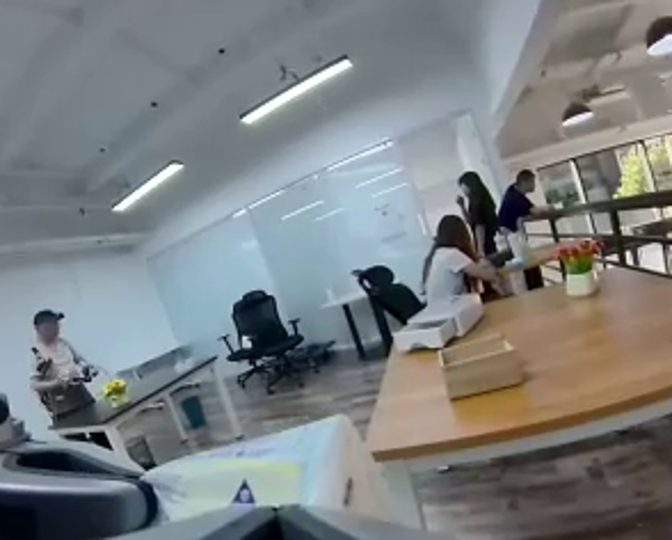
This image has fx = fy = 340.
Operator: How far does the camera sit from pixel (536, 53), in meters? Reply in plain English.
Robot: The estimated depth of pixel (536, 53) from the camera is 2.44 m.
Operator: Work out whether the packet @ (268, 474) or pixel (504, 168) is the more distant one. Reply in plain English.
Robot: Between the packet @ (268, 474) and pixel (504, 168), the object deeper in the scene is pixel (504, 168).
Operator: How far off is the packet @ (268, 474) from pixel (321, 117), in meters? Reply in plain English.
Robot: Measured point to point, pixel (321, 117) and the packet @ (268, 474) are 4.77 m apart.
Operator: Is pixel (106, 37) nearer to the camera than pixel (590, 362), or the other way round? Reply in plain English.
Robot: Out of pixel (590, 362) and pixel (106, 37), closest to the camera is pixel (590, 362).
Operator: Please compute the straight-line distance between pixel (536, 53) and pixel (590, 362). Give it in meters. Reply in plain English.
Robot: From pixel (536, 53) to pixel (590, 362) it is 2.79 m.
